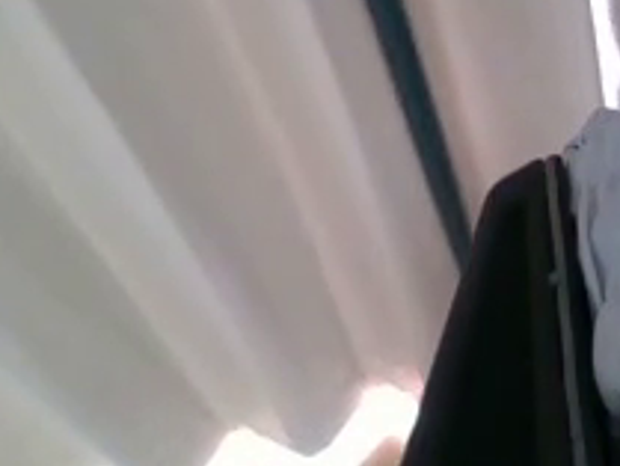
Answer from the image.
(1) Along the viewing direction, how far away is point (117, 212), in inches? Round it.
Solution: Looks like 34in.
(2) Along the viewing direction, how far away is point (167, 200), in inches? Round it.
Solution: Looks like 33in.
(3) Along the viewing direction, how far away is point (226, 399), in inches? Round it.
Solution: Looks like 45in.
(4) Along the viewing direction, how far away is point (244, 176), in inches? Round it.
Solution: Looks like 35in.
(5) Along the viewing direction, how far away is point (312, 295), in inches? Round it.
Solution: Looks like 40in.
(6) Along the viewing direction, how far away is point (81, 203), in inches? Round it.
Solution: Looks like 34in.
